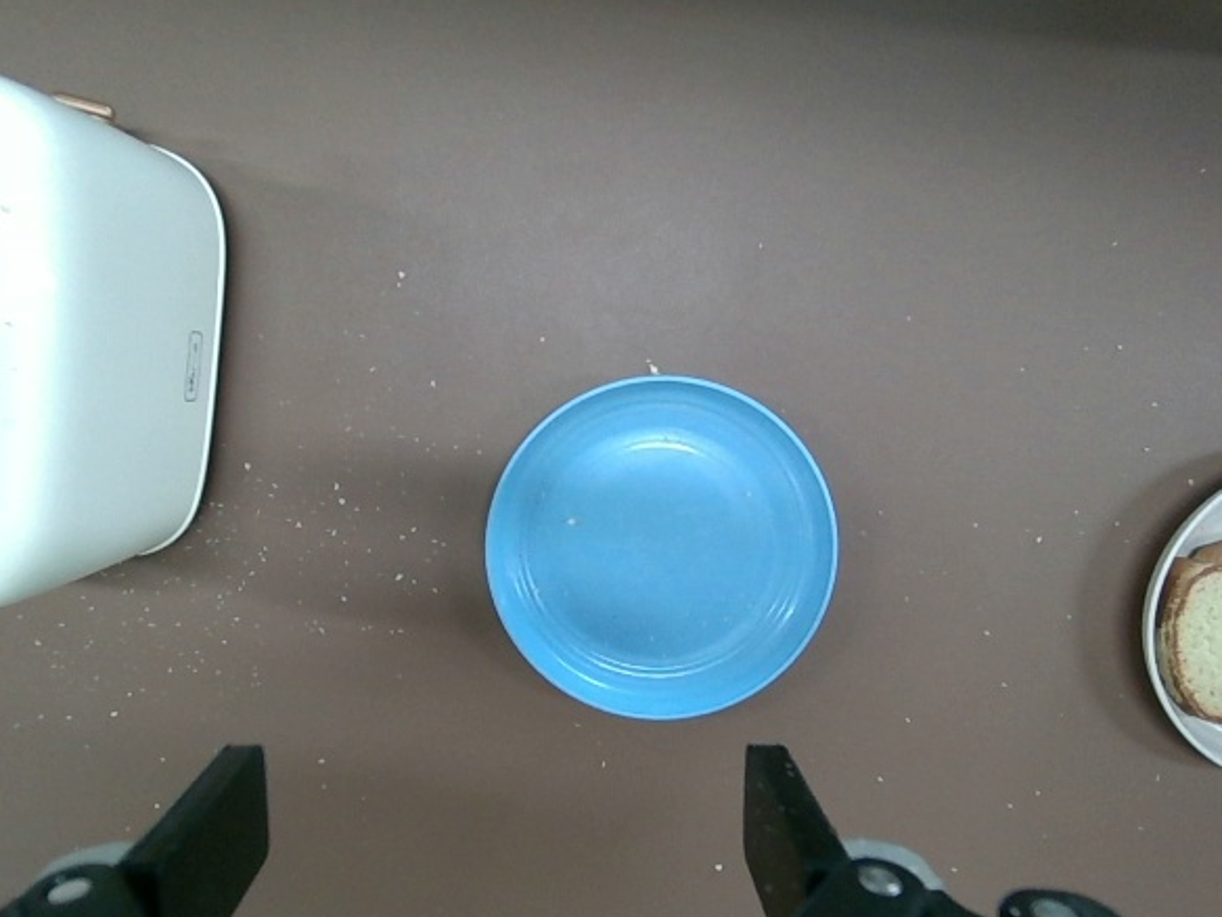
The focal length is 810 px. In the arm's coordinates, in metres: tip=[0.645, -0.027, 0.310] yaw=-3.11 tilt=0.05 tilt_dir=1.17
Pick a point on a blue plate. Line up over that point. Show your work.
Blue plate: pixel (662, 520)
Spot straight below the gripper: (554, 489)
Gap right in the image ≈ 0.062 m
Gap up in the image ≈ -0.020 m
Image right, in the arm's axes = (cos(yaw), sin(yaw)) = (cos(-3.11), sin(-3.11)) = (-1.000, -0.032)
Image up, in the arm's axes = (-sin(yaw), cos(yaw)) = (0.032, -1.000)
Move = gap right · image right + gap up · image up = 0.062 · (-1.000, -0.032) + (-0.020) · (0.032, -1.000) = (-0.063, 0.018) m
New position = tip + move = (0.645, -0.027) + (-0.063, 0.018) = (0.582, -0.009) m
Length of the move = √((-0.063)² + 0.018²) = 0.066 m
Lined up to begin with (within 0.02 m)? 0.066 ≥ 0.02, so no
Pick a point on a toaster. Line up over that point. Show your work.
Toaster: pixel (57, 245)
Spot straight below the gripper: (554, 489)
Gap right in the image ≈ -0.188 m
Gap up in the image ≈ 0.125 m
Image right, in the arm's axes = (cos(yaw), sin(yaw)) = (cos(-3.11), sin(-3.11)) = (-1.000, -0.032)
Image up, in the arm's axes = (-sin(yaw), cos(yaw)) = (0.032, -1.000)
Move = gap right · image right + gap up · image up = -0.188 · (-1.000, -0.032) + 0.125 · (0.032, -1.000) = (0.192, -0.119) m
New position = tip + move = (0.645, -0.027) + (0.192, -0.119) = (0.837, -0.146) m
Length of the move = √(0.192² + (-0.119)²) = 0.226 m
Lined up to begin with (within 0.02 m)? 0.226 ≥ 0.02, so no
